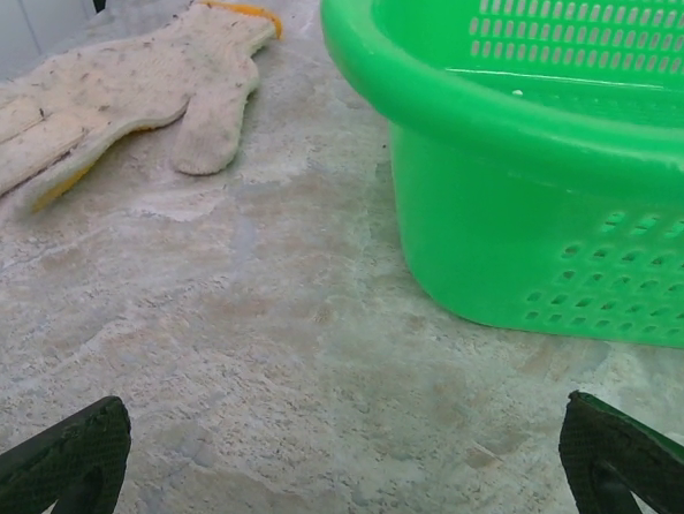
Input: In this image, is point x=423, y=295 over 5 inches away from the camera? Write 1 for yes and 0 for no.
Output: 1
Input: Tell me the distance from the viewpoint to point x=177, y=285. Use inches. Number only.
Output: 6.7
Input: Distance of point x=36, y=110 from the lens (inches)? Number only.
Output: 9.1
